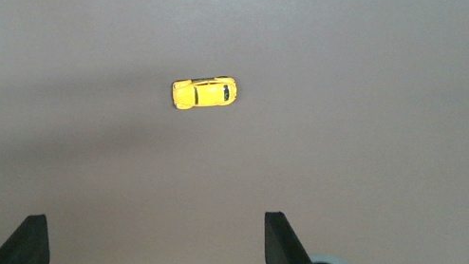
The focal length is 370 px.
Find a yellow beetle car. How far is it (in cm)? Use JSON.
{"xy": [204, 93], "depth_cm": 60.5}
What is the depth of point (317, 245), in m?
0.68
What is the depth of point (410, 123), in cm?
65.1
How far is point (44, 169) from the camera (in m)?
0.65
